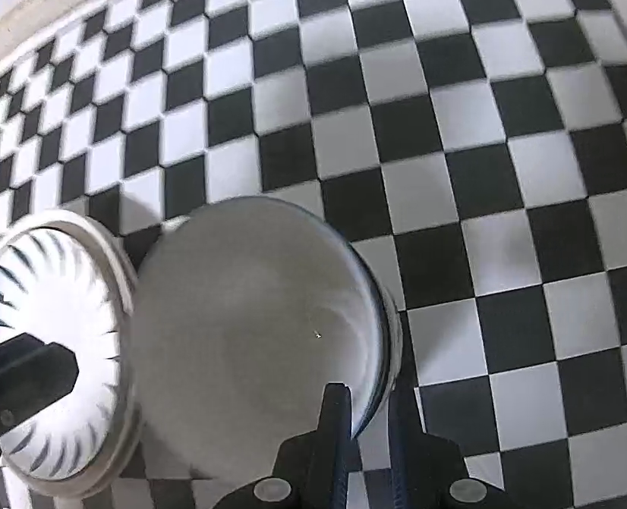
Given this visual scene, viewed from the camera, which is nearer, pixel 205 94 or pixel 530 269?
pixel 530 269

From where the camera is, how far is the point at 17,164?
1.295 feet

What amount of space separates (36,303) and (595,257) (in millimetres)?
386

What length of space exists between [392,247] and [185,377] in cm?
13.8

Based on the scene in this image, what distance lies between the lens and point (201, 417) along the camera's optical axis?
0.173 metres

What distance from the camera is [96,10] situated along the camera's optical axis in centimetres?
40.9

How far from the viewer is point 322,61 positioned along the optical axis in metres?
0.304

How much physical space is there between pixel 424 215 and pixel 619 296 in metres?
0.121

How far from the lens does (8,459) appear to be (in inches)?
11.00

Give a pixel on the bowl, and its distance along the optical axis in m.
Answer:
(250, 334), 0.174 m

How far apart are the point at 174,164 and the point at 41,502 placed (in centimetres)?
30.5

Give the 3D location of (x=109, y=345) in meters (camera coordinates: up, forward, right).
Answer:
(-0.056, 0.278, -0.132)

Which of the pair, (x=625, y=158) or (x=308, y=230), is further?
(x=625, y=158)

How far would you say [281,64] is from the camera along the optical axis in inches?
12.37

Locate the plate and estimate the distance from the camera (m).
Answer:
(74, 306), 0.303 m

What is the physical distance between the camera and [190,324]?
0.183 m

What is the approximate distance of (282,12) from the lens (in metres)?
0.326

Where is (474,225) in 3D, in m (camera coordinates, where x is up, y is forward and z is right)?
(0.017, 0.251, 0.089)

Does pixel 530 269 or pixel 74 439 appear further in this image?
pixel 74 439
